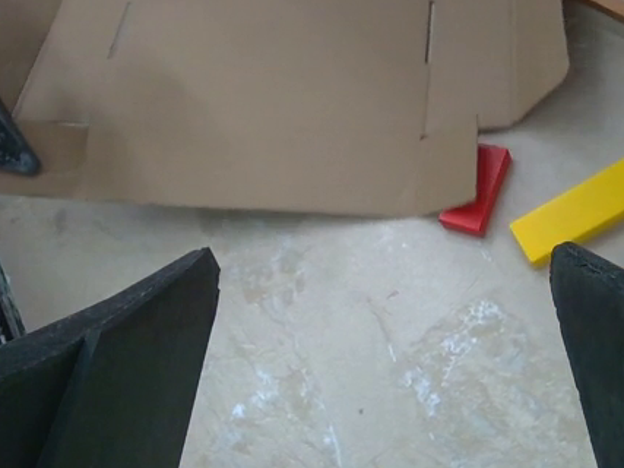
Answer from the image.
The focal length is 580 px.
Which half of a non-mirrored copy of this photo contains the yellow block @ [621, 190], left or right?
right
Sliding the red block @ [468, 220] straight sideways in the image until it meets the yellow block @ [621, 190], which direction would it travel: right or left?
right
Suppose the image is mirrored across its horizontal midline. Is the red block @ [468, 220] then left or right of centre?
right
